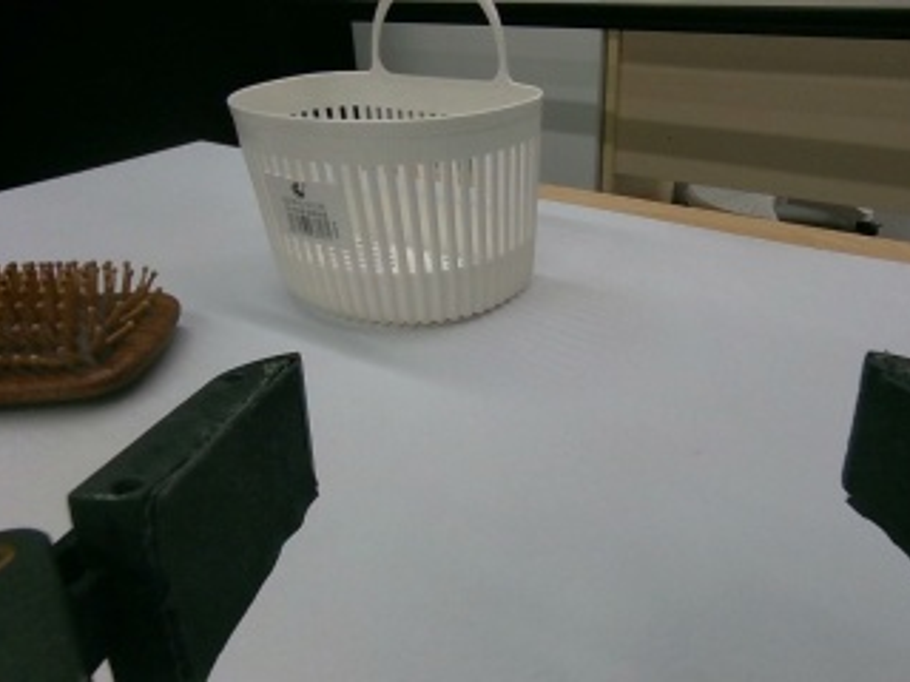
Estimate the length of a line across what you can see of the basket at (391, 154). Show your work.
Real span ≈ 14.1 cm
Opposite edges: (259, 207), (537, 126)
Span in pixels = √((537 − 259)² + (207 − 126)²) = 290 px
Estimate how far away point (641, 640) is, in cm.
16.3
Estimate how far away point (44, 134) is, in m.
1.241
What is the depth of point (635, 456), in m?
0.225
